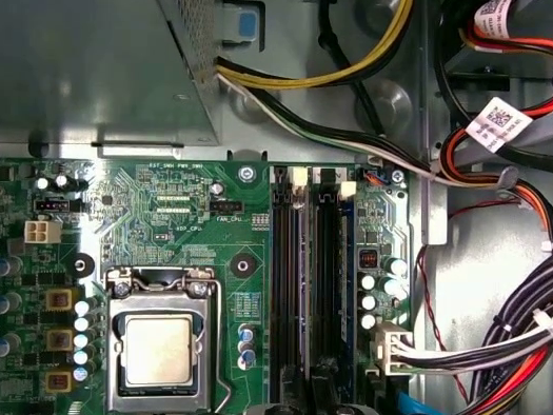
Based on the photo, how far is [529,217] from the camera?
22.4cm

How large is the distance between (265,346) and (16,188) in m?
0.137

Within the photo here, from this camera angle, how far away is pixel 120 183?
197mm

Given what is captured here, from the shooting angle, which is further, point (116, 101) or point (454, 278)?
point (454, 278)

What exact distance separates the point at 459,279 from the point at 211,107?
155mm

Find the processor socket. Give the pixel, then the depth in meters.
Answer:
(159, 346), 0.187 meters

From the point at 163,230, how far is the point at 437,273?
0.141m

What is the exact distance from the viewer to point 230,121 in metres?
0.211

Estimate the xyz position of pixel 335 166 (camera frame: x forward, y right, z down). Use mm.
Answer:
(206, 29, -20)

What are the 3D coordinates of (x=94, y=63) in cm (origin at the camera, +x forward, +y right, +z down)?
(10.6, -4.6, -3.6)

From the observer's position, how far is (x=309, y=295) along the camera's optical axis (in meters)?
0.185

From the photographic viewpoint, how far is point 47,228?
0.183 meters

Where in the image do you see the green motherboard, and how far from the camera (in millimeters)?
[155, 210], 197 millimeters

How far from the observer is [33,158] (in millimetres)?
195

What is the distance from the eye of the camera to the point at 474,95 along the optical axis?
0.215m

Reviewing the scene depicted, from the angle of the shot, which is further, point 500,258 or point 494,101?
point 500,258

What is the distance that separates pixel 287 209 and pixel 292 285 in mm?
35

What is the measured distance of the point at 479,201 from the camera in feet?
0.720
